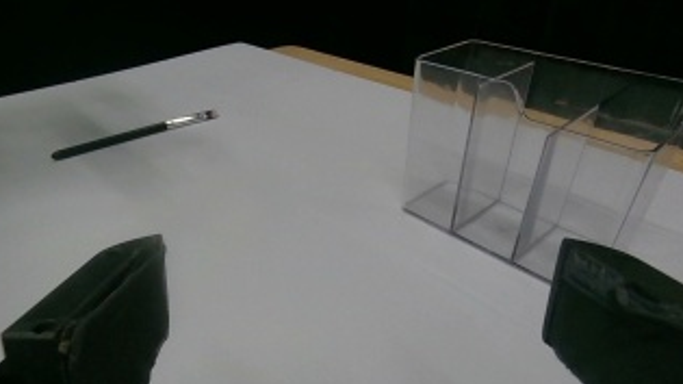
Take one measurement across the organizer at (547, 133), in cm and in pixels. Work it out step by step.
True size ≈ 11.9 cm
Opposite edges: (524, 268), (564, 59)
Size in the image = sqrt((564 - 524)^2 + (268 - 59)^2) = 213 px
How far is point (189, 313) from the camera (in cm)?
24.8
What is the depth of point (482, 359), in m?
0.219
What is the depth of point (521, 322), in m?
0.238
